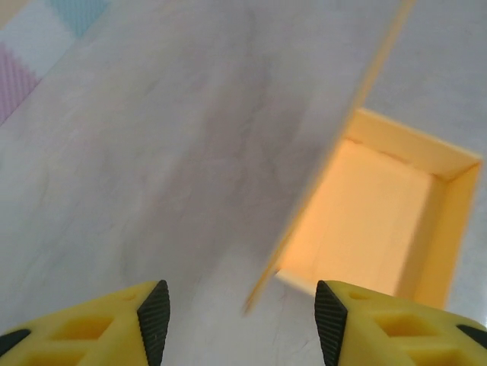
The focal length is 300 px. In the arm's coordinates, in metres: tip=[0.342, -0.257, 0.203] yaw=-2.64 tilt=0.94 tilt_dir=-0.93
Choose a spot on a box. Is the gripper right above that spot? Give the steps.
Box: at (379, 224)
Going straight down, the gripper lands at: (280, 321)
Offset right in the picture ≈ 0.092 m
Offset up in the picture ≈ 0.075 m
Picture right, in the arm's axes = (cos(yaw), sin(yaw)) = (cos(-2.64), sin(-2.64)) = (-0.877, -0.481)
Picture up, in the arm's axes = (-sin(yaw), cos(yaw)) = (0.481, -0.877)
Move = offset right × picture right + offset up × picture up = 0.092 × (-0.877, -0.481) + 0.075 × (0.481, -0.877) = (-0.045, -0.110) m
Target = tip + move = (0.342, -0.257) + (-0.045, -0.110) = (0.297, -0.367) m
Length of the move = √((-0.045)² + (-0.110)²) = 0.119 m
Lined up (within 0.02 m)? 0.119 ≥ 0.02, so no
